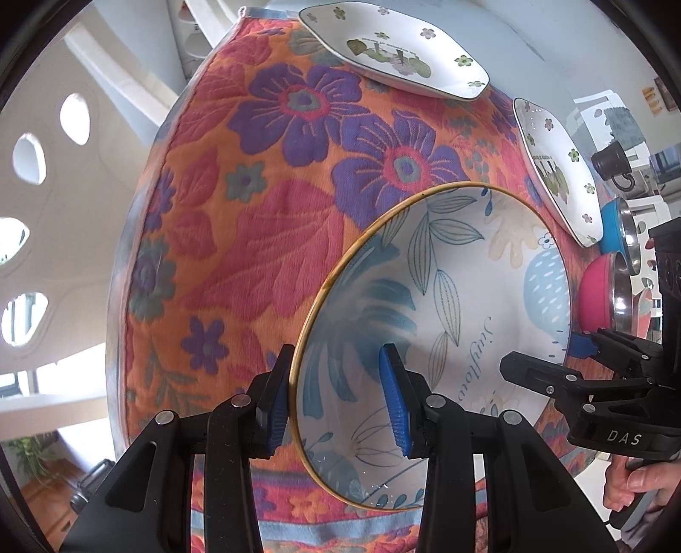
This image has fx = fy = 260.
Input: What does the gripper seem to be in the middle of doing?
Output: Picking up or placing a plate
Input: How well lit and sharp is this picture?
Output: The scene is brightly lit and mostly sharp, with fisheye distortion around the edges.
Input: is the surface at (325, 146) behind the surface at (257, 349) depth-wise
Output: yes
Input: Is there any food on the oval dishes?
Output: No, the oval dishes have no food on them.
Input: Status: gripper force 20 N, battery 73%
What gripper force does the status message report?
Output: 20 N
